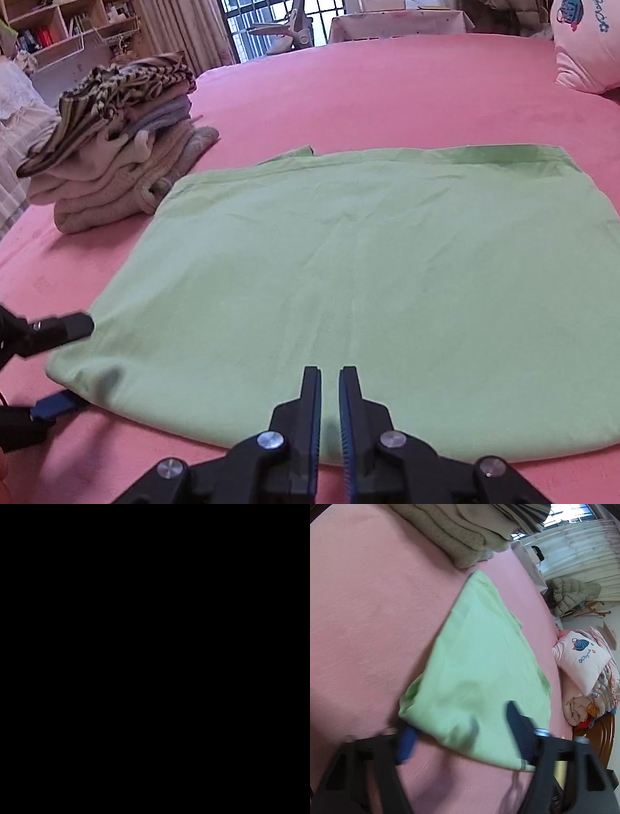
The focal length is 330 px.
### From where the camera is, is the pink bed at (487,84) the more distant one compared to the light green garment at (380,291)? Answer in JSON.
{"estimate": true}

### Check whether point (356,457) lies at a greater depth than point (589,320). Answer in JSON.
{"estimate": false}

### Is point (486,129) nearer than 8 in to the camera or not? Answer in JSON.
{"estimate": false}

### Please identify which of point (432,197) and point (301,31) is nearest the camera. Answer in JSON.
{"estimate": "point (432,197)"}

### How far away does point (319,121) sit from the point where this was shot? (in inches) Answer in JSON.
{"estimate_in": 17.4}

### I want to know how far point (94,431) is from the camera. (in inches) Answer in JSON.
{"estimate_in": 6.1}

